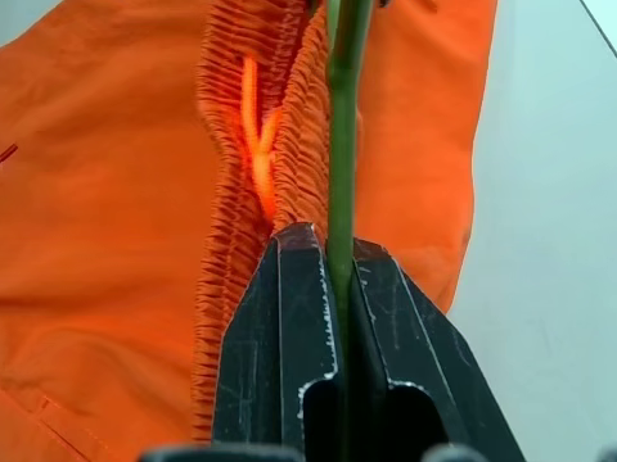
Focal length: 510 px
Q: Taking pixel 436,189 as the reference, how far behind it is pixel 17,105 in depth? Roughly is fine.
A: about 0.06 m
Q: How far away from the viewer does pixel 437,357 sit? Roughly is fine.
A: about 0.06 m
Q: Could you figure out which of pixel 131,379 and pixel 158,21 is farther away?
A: pixel 158,21
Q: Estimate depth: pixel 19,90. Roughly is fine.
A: about 0.26 m
